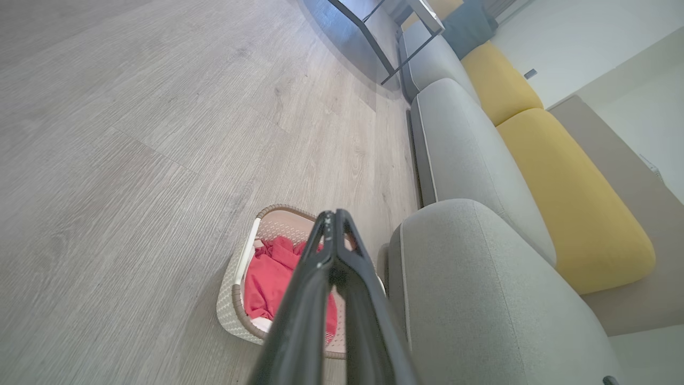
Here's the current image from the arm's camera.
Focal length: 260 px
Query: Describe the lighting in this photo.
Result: bright, slightly washed out
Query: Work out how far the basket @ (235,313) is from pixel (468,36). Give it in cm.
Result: Estimated: 328.0 cm.
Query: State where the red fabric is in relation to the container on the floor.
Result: The red fabric is in the basket.
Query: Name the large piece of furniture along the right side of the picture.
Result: a sofa
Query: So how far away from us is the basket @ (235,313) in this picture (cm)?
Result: Approximately 36.9 cm.
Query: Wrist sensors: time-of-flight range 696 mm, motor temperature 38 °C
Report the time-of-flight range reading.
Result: 696 mm
